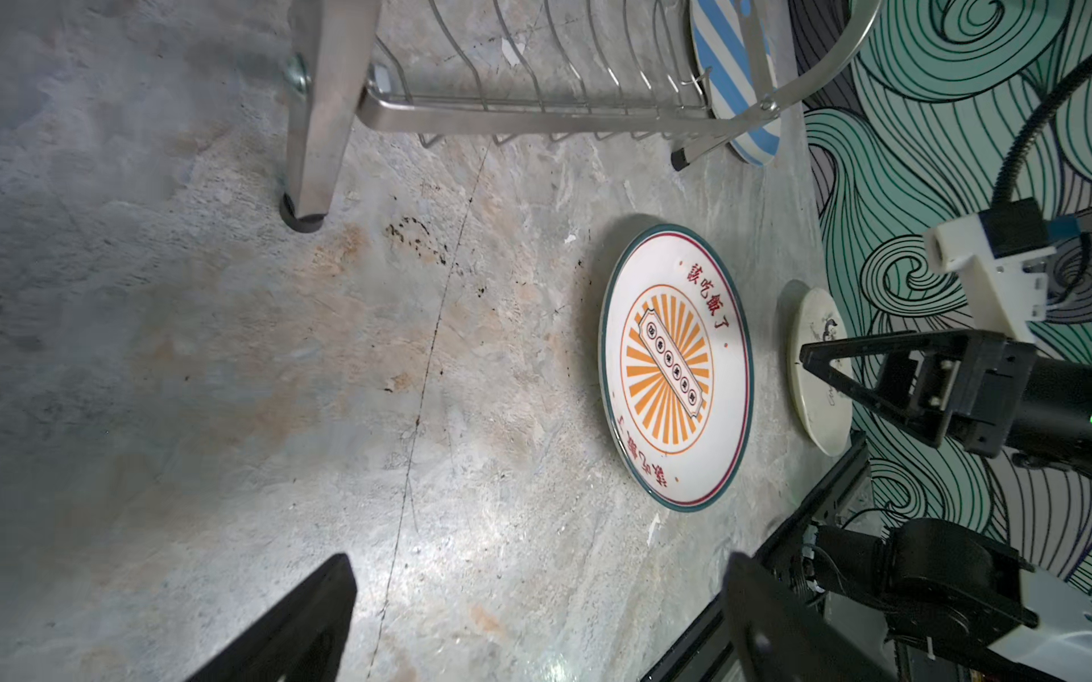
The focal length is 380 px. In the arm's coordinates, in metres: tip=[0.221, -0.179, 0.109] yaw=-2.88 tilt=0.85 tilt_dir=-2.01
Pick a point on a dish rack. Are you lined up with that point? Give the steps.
Dish rack: at (600, 72)
Going straight down, the gripper lands at: (400, 498)
Error right in the picture ≈ 0.134 m
Error up in the picture ≈ 0.272 m
Picture right, in the arm's axes = (cos(yaw), sin(yaw)) = (cos(-2.88), sin(-2.88)) = (-0.966, -0.259)
Picture up, in the arm's axes = (-sin(yaw), cos(yaw)) = (0.259, -0.966)
Move = error right × picture right + error up × picture up = 0.134 × (-0.966, -0.259) + 0.272 × (0.259, -0.966) = (-0.059, -0.297) m
New position = tip + move = (0.221, -0.179) + (-0.059, -0.297) = (0.162, -0.476) m
Distance to move = √((-0.059)² + (-0.297)²) = 0.303 m
Lined up (within 0.02 m)? 0.303 ≥ 0.02, so no
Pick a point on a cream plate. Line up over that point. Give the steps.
Cream plate: at (677, 370)
Going straight down, the gripper lands at: (400, 498)
Error right in the picture ≈ 0.219 m
Error up in the picture ≈ 0.065 m
Picture right, in the arm's axes = (cos(yaw), sin(yaw)) = (cos(-2.88), sin(-2.88)) = (-0.966, -0.259)
Picture up, in the arm's axes = (-sin(yaw), cos(yaw)) = (0.259, -0.966)
Move = error right × picture right + error up × picture up = 0.219 × (-0.966, -0.259) + 0.065 × (0.259, -0.966) = (-0.195, -0.120) m
New position = tip + move = (0.221, -0.179) + (-0.195, -0.120) = (0.026, -0.299) m
Distance to move = √((-0.195)² + (-0.120)²) = 0.229 m
Lined up before the move (within 0.02 m)? 0.229 ≥ 0.02, so no
